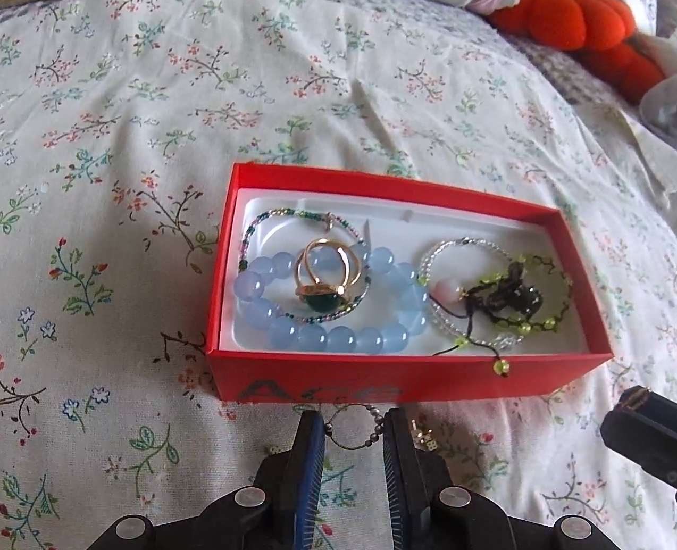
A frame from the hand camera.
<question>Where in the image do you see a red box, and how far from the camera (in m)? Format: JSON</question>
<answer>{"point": [464, 377], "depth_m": 0.153}</answer>
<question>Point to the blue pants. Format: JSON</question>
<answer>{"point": null}</answer>
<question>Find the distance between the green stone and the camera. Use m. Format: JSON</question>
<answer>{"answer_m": 0.155}</answer>
